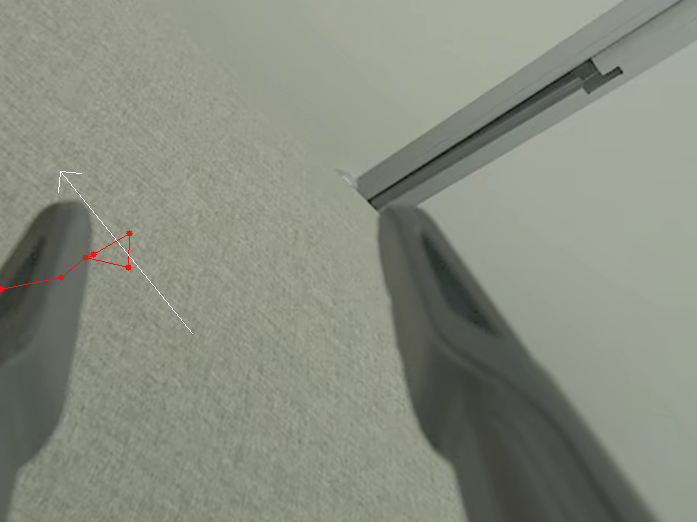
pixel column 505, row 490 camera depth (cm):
7.4
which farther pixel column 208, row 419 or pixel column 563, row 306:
pixel column 563, row 306
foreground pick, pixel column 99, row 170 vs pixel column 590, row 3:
pixel column 99, row 170
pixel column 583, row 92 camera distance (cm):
72.5
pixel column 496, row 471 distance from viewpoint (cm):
7.6
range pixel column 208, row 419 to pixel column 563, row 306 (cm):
68.0
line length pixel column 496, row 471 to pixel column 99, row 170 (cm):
22.5
